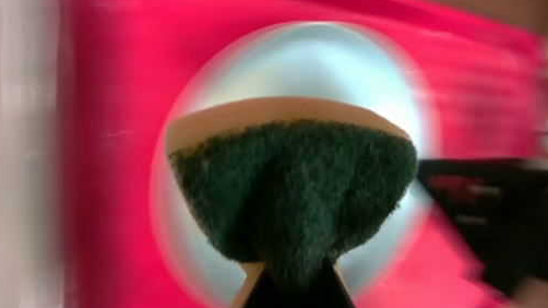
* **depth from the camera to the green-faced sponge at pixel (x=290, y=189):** 0.076 metres
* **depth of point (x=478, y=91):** 0.299 metres
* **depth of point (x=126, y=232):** 0.191 metres
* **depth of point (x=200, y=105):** 0.195 metres
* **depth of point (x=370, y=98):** 0.247 metres
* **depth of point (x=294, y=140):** 0.076 metres
